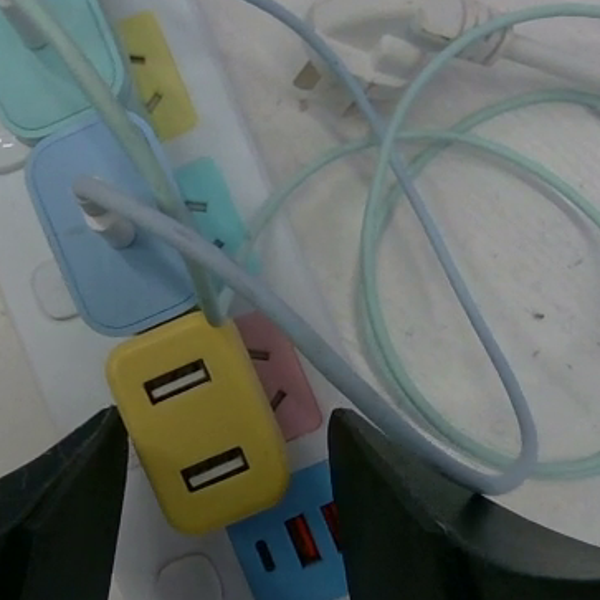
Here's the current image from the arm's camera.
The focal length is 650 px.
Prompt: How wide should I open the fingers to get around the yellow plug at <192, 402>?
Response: Approximately 27mm.

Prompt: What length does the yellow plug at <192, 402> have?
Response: around 40mm

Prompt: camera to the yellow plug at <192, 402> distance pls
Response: It's 124mm away.

